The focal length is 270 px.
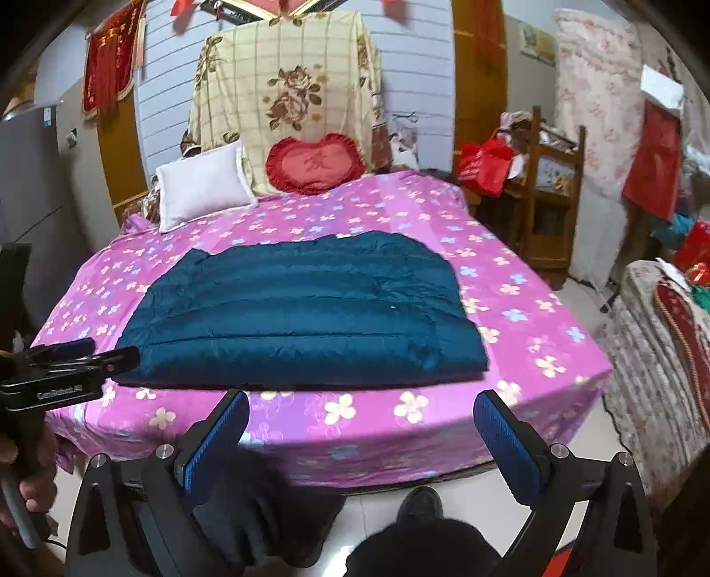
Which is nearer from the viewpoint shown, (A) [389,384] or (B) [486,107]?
(A) [389,384]

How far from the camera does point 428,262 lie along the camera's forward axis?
0.403 metres

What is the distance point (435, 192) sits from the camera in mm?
932

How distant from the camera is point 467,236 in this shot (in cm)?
66.6

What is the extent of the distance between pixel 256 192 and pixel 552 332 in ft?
4.045

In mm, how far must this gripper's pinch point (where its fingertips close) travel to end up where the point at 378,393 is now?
205

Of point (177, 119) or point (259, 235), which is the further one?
point (177, 119)

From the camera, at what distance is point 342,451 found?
0.302 m

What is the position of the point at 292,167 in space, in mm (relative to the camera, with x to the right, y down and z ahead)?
(-306, -682, 1121)

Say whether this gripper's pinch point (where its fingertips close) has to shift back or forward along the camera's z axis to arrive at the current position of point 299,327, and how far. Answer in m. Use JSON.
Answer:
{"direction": "forward", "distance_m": 0.171}

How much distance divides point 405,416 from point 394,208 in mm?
706

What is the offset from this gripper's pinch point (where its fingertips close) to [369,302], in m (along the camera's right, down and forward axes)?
(0.013, -0.050, 0.195)

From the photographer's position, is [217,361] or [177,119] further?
[177,119]

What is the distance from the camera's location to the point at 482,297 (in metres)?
0.463

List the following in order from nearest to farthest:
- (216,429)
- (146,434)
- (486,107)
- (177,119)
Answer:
(216,429) → (146,434) → (177,119) → (486,107)

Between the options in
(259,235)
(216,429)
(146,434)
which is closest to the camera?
(216,429)

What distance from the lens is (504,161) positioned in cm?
104.6

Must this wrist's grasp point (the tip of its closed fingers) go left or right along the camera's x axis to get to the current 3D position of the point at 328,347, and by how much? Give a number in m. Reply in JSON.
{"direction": "left", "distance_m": 0.033}

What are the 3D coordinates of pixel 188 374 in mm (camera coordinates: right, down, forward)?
(-216, 78, 296)

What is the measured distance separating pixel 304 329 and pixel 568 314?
49.0cm

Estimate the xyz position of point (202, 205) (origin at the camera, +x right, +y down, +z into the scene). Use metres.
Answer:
(-0.625, -0.435, 0.912)

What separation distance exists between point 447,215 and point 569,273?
1.179 m

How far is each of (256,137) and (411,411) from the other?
1.321 meters

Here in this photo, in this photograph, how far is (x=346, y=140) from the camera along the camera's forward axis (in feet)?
3.781

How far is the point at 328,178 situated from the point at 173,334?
3.465 ft

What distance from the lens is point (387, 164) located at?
3.914 ft

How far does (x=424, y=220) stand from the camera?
0.739 metres
